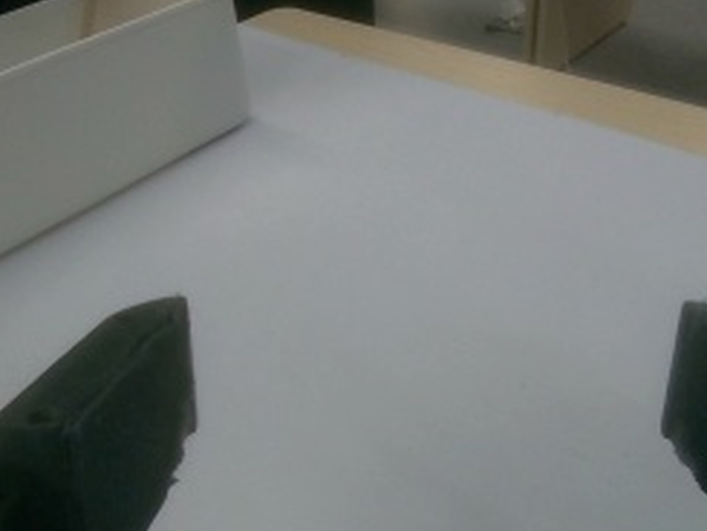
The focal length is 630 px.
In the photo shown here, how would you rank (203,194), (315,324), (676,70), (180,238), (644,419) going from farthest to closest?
(676,70), (203,194), (180,238), (315,324), (644,419)

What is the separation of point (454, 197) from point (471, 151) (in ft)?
0.163

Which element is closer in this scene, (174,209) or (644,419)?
(644,419)

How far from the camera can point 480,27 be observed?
233.8 centimetres

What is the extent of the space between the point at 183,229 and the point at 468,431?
0.679 feet

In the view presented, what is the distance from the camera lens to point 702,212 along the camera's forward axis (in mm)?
319

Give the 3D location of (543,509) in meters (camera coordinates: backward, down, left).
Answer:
(-0.213, 0.085, -0.066)

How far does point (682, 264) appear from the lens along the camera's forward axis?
0.293m

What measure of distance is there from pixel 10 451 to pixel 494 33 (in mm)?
2435

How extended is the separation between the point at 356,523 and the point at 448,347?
0.088 m

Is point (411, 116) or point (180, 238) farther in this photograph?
point (411, 116)

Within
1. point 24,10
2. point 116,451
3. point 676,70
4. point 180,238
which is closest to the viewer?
point 116,451

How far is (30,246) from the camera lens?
0.368 metres

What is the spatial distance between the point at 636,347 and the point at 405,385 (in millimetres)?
99

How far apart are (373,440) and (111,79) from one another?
0.851ft

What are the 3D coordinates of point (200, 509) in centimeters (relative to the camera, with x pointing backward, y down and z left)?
(-22.9, 9.0, 5.6)

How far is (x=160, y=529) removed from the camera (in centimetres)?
22.5

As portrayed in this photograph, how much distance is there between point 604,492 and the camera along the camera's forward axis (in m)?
0.215

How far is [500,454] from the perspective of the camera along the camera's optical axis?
0.232 metres

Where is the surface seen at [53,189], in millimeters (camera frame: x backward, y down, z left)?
(-365, -44, 172)

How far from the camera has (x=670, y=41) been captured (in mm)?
2043

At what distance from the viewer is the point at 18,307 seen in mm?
329

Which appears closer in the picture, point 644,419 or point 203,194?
point 644,419
